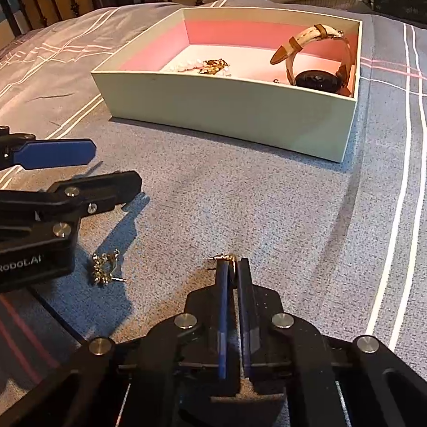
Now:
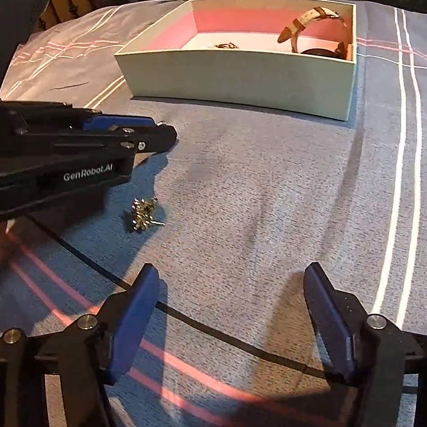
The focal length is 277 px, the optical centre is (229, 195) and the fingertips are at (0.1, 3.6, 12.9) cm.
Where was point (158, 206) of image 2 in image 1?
[121, 260]
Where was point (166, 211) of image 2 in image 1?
[129, 266]
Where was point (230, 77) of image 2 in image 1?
[214, 107]
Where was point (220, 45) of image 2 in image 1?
[210, 61]
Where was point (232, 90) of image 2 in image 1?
[216, 122]
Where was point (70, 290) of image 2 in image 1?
[35, 342]
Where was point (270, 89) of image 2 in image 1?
[256, 124]
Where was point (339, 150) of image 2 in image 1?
[329, 203]
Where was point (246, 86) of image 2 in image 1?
[232, 118]
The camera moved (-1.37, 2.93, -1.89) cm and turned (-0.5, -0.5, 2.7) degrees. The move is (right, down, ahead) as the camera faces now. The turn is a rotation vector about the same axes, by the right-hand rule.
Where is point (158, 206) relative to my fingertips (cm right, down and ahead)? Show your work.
In image 1: (121, 260)
Lens distortion: too large to triangulate
Depth by eye ≈ 16.0 cm
Right of the camera = (x - centre x) * depth / focal length = (158 - 229) * 16.0 / 277 = -4.1 cm
Down from the camera = (y - centre y) * depth / focal length = (206 - 195) * 16.0 / 277 = 0.6 cm
Offset = (right, down, depth) - fingertips = (-4.1, 0.6, 16.0) - (0.1, 3.6, 12.9) = (-4.2, -3.0, 3.1) cm
Is that point where the fingertips would close? no
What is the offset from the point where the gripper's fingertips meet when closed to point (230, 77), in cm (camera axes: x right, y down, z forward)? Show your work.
In image 1: (214, 107)
Lens distortion: too large to triangulate
Depth by eye ≈ 19.2 cm
Right of the camera ≈ 0.1 cm
Down from the camera ≈ -8.8 cm
Offset = (right, down, depth) - fingertips = (0.1, -8.8, 19.2) - (0.1, 3.6, 12.9) = (0.0, -12.4, 6.3) cm
Is that point where the fingertips would close? no
